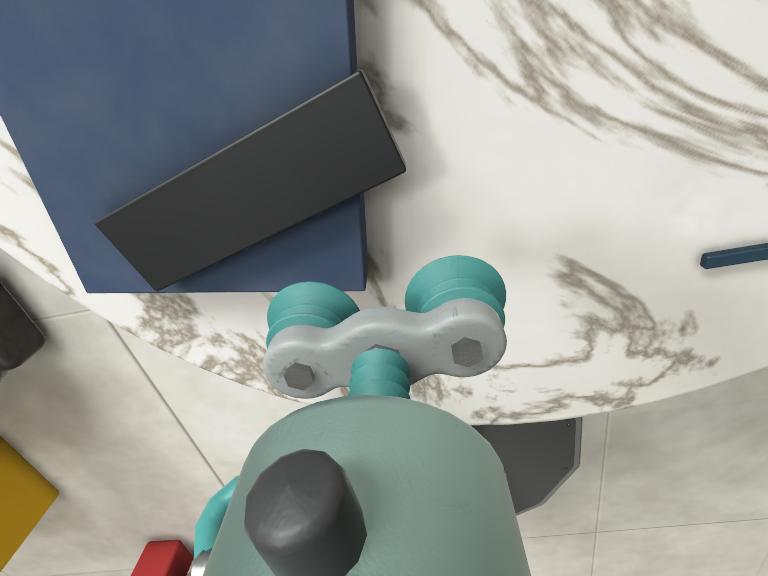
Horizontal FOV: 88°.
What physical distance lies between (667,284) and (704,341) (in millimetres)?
80

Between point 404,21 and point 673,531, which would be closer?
point 404,21

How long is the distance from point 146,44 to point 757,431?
5.137 ft

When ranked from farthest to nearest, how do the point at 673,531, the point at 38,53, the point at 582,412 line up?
the point at 673,531
the point at 582,412
the point at 38,53

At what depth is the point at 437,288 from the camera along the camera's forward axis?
11.9cm

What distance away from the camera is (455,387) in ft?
1.311

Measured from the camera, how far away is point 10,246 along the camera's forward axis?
0.331m

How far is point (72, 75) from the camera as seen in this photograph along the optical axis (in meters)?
0.232

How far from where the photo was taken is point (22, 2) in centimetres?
21.4

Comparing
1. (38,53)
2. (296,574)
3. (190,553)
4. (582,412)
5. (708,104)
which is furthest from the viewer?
(190,553)

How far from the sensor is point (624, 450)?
116.6 cm

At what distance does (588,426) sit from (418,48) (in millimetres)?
1162

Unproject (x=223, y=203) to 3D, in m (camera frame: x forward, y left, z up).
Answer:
(0.251, 0.101, 0.053)

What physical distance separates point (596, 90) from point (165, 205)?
288mm

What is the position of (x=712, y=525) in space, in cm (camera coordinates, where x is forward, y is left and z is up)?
(135.2, -111.7, -80.7)

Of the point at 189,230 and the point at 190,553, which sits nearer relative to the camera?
the point at 189,230

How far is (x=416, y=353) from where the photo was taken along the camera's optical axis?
0.362ft

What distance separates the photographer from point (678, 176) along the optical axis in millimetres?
286

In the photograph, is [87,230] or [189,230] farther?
[87,230]

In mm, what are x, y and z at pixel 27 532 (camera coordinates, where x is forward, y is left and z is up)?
(1239, 1111, -762)

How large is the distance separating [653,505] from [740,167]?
1441mm

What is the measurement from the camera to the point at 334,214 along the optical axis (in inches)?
10.69

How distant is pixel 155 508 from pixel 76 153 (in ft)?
5.096
